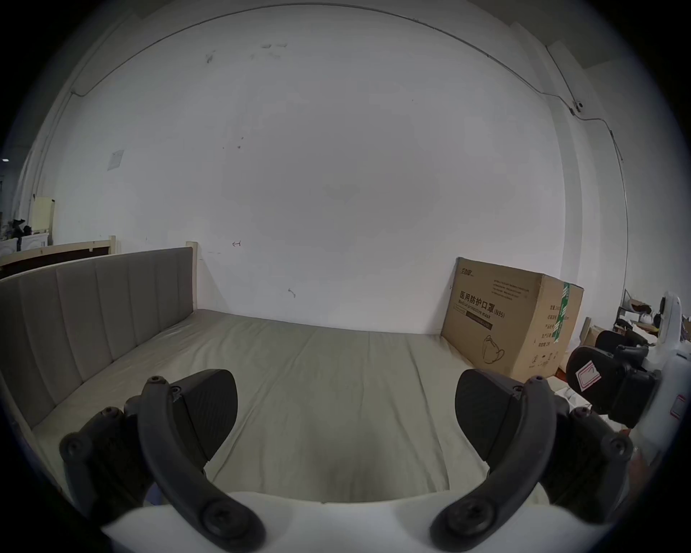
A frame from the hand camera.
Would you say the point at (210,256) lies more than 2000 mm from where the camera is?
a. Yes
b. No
b. No
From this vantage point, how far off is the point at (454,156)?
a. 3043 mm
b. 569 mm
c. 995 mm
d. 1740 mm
c. 995 mm
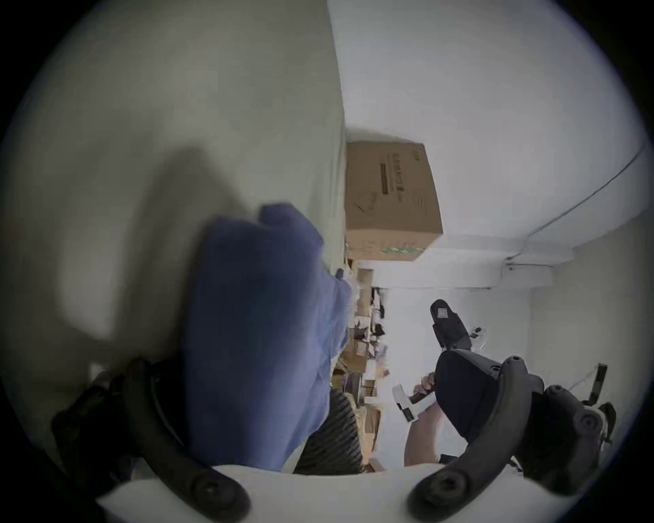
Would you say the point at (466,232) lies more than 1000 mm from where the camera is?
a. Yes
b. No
a. Yes
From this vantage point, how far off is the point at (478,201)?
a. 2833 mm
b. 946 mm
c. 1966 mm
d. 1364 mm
d. 1364 mm
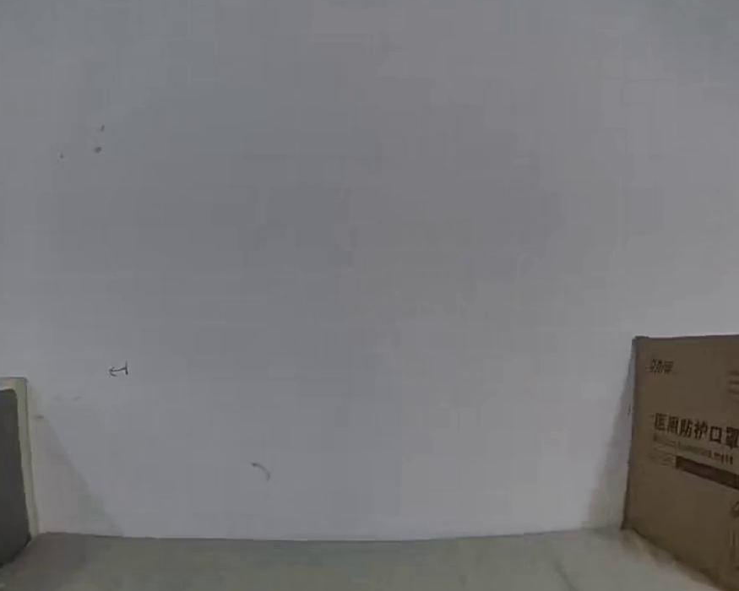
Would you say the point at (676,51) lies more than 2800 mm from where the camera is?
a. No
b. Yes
a. No
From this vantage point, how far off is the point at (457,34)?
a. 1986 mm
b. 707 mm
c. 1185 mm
c. 1185 mm
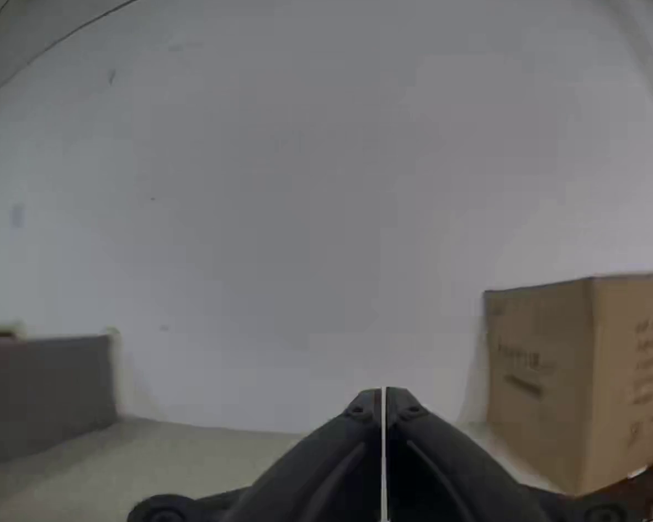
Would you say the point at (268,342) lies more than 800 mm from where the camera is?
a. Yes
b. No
a. Yes
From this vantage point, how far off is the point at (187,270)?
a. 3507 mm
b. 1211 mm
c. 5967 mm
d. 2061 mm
b. 1211 mm
